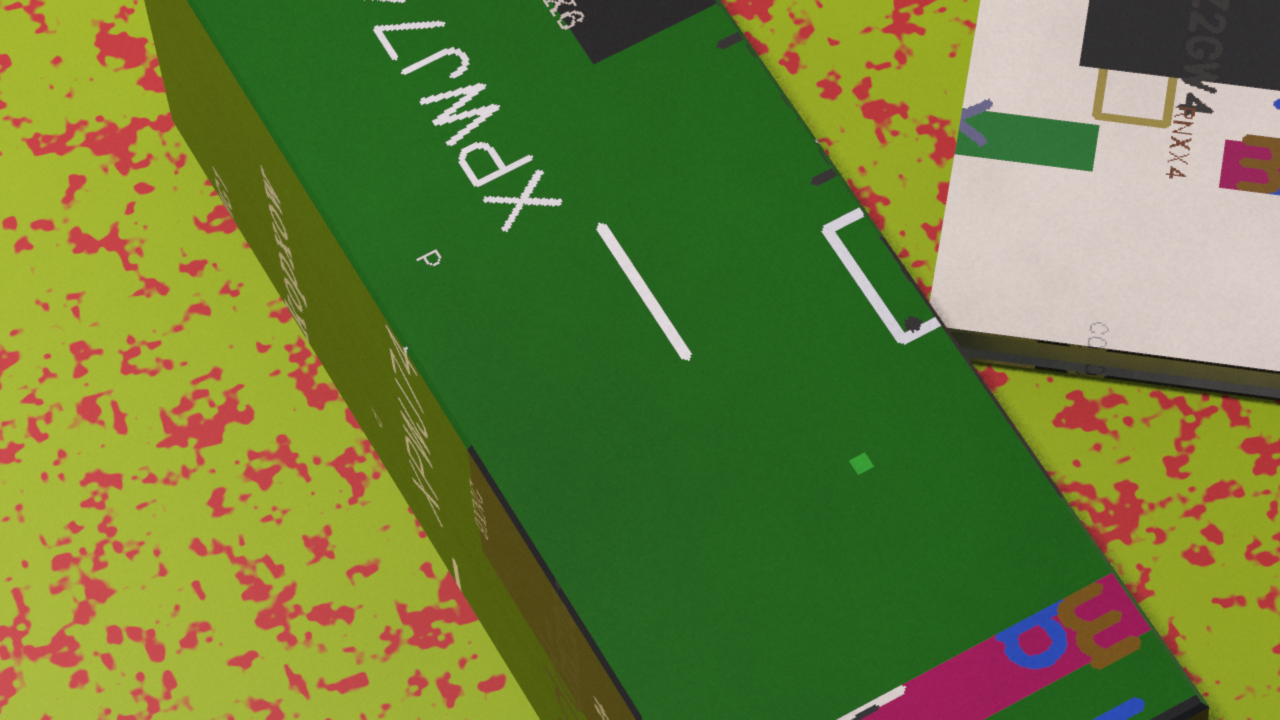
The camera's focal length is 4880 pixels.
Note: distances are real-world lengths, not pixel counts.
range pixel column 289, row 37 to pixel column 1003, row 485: 13 cm
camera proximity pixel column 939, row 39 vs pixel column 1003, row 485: Pixel column 1003, row 485
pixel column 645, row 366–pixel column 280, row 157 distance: 7 cm
